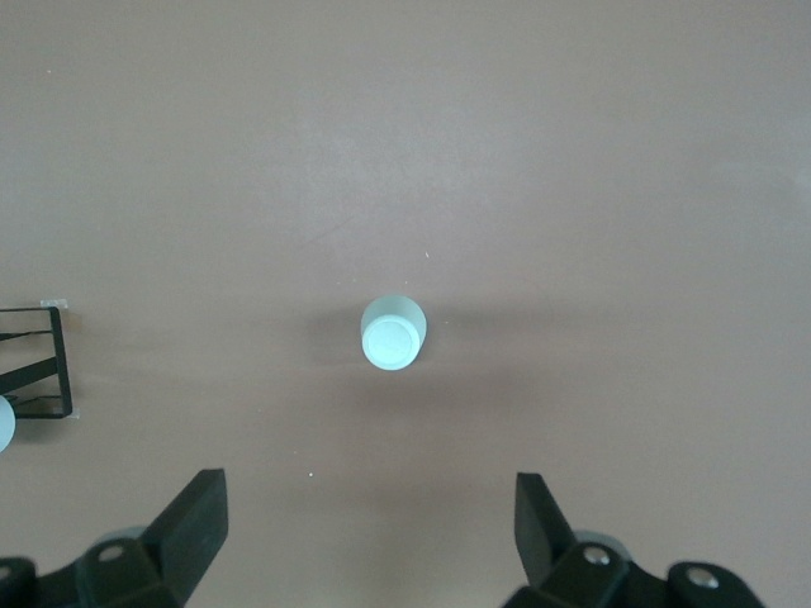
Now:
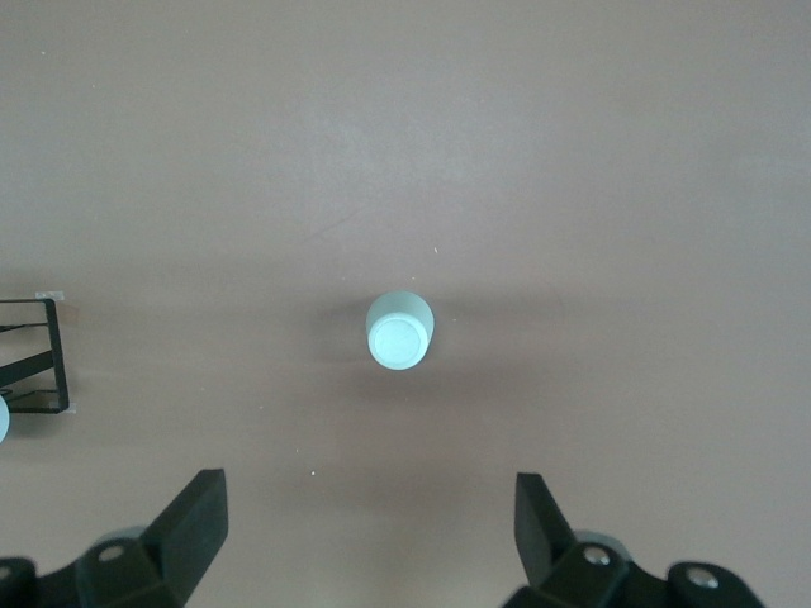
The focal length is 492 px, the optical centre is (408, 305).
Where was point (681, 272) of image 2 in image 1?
[666, 274]
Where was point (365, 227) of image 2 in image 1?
[359, 233]
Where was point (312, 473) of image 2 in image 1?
[309, 474]
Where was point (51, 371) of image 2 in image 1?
[55, 377]
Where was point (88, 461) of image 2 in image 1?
[90, 465]
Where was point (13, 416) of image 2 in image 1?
[18, 421]
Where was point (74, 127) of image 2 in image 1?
[77, 141]
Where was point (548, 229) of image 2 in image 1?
[535, 234]
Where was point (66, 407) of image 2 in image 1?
[70, 412]
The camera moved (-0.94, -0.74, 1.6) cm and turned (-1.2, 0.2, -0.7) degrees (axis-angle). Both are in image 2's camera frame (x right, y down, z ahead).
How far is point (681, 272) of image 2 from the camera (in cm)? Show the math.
Match in image 1: (666, 274)
Lens distortion: small
Corrected for the turn = (666, 274) rotated by (1.2, -0.2, 0.7) degrees = (665, 267)
Parallax in x = 665 − 681 = -16 px
Pixels from centre = 665 − 408 = 257 px
Depth = (focal length × move right − pixels from centre × move ahead) ÷ parallax = (492 × (-0.94) − 257 × 1.6) ÷ (-16) = (-462.48 − 411.2) ÷ (-16) = -873.68 ÷ (-16) = 54.6 cm
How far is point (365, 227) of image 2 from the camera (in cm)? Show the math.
Match in image 1: (359, 233)
Lens distortion: small
Corrected for the turn = (359, 233) rotated by (1.2, -0.2, 0.7) degrees = (358, 222)
Parallax in x = 358 − 365 = -7 px, too small to triangulate
Depth ≈ 52.9 cm
